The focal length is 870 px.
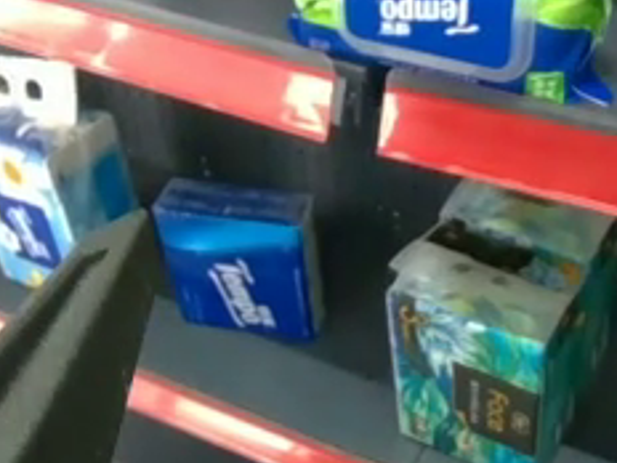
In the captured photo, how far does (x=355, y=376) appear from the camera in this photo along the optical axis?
2.835ft

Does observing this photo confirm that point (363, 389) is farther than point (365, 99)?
Yes

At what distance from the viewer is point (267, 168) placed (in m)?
1.07

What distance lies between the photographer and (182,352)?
0.93 m

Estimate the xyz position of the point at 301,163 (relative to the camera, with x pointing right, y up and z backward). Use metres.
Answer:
(-0.004, 0.077, -1.040)

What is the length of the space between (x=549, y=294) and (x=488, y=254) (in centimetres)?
6.0

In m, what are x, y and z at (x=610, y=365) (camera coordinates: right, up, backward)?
(0.294, -0.131, -0.815)

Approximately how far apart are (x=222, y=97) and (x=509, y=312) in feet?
0.83

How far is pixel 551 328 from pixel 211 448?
0.75m

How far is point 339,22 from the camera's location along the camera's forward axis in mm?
497

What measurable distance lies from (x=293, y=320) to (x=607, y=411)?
1.048 feet

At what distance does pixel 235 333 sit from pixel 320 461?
0.19 metres

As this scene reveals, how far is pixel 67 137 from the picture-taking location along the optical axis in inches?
34.32

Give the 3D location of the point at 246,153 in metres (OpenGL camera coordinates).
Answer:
(-0.070, 0.092, -1.081)

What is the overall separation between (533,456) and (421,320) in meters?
0.15

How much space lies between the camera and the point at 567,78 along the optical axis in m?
0.46

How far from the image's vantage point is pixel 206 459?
1.25m

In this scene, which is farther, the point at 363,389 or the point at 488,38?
the point at 363,389

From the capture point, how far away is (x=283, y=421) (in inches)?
32.89

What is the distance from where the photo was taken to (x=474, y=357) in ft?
2.16
